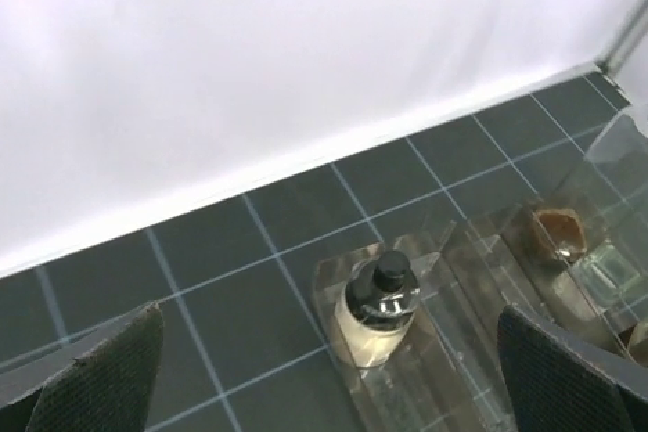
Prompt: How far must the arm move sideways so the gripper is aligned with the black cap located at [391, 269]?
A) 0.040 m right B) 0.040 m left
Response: A) 0.040 m right

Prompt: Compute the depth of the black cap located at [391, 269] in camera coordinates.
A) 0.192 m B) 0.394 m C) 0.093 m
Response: B) 0.394 m

